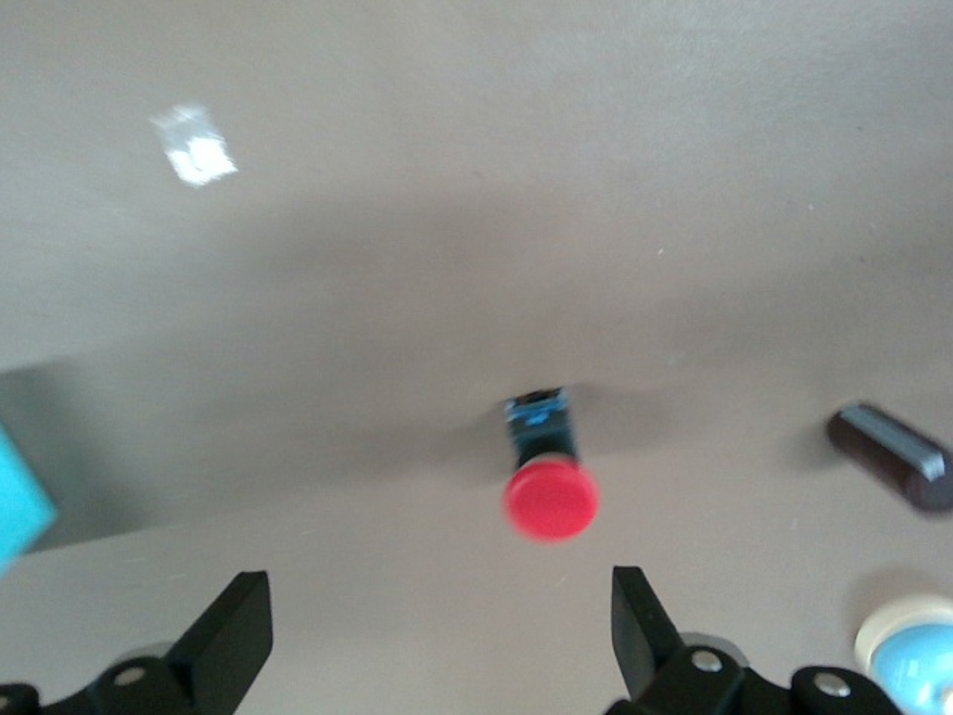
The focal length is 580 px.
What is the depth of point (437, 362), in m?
0.29
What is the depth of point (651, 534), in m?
0.33
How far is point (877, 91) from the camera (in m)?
0.24
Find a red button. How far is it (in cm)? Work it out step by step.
Location: (551, 499)
Opposite edges: (504, 500), (597, 500)
Size in the image = 597 - 504 = 93 px
Actual size ≈ 3.8 cm
Distance = focal length × actual size / size in the image = 580 × 3.8 / 93 = 23.7 cm
